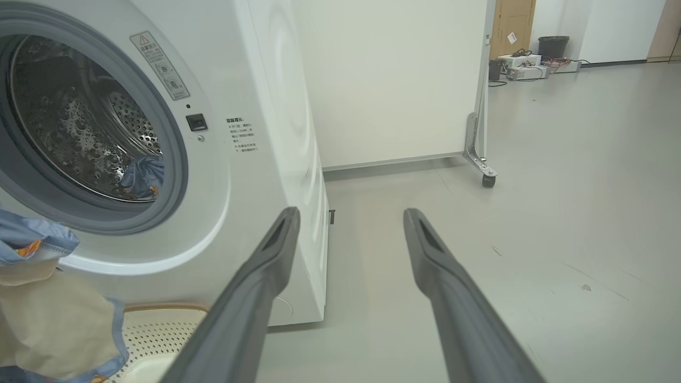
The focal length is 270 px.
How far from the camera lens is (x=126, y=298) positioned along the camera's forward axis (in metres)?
0.496

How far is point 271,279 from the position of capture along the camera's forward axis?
0.077 m

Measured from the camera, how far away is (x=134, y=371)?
0.534 m

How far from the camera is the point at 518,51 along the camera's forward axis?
2.616 meters

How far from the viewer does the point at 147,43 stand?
29.4cm

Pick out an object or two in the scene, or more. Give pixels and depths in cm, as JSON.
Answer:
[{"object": "wheeled white panel", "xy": [390, 78], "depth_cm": 92.4}, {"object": "bin", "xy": [553, 45], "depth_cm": 248.3}]

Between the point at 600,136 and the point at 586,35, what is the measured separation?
1.845 meters

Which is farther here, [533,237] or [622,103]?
[622,103]

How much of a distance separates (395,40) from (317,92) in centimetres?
30.6

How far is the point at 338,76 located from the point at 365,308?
73.3 centimetres

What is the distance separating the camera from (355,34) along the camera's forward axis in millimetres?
849

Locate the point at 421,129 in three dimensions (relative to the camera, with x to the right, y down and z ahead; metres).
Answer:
(0.313, -0.239, 1.029)

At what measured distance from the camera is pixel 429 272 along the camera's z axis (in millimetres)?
81

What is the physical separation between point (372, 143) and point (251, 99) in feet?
2.514

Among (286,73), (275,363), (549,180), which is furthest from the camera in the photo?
(549,180)

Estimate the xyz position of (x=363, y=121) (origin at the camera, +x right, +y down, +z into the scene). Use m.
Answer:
(0.086, -0.260, 0.997)

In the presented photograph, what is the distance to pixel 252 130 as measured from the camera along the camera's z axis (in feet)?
1.102

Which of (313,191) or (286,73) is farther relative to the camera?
(313,191)
